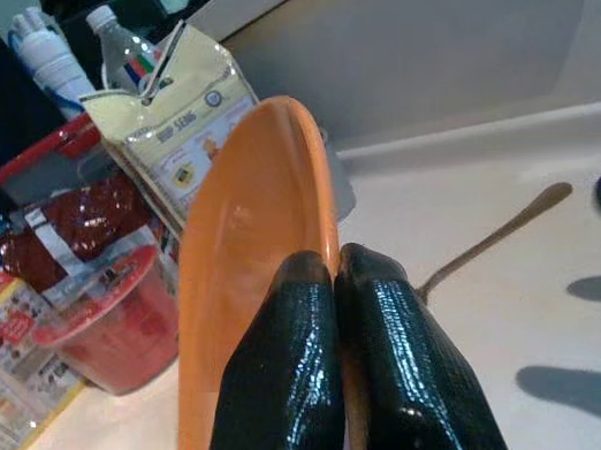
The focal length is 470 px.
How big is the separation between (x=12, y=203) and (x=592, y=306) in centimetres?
57.4

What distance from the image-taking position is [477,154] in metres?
0.41

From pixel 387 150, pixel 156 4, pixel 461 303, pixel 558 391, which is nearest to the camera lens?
pixel 558 391

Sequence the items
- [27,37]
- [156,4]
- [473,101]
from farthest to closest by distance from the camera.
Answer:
1. [156,4]
2. [27,37]
3. [473,101]

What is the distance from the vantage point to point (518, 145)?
0.38m

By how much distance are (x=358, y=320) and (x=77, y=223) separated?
45.7cm

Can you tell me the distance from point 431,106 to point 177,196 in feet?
0.83

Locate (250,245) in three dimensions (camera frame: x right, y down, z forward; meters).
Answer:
(-0.023, 0.010, 0.216)

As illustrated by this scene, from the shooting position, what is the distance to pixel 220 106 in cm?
46.8

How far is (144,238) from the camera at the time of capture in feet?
1.61

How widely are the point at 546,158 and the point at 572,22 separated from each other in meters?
0.10

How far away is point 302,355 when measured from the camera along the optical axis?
0.210 feet

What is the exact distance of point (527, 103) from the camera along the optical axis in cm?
36.4

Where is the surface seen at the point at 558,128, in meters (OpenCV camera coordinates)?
(0.194, -0.073, 0.354)

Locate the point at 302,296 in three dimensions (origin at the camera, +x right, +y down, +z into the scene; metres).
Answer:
(0.000, 0.011, 0.075)

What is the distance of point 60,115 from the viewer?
0.62 m

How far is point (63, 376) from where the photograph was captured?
45.8 centimetres

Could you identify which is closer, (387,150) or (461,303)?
(461,303)

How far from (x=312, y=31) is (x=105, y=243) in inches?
11.66

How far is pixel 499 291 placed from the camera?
0.935 feet

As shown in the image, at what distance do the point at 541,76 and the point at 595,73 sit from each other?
0.04 metres

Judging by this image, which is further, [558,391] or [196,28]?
[196,28]
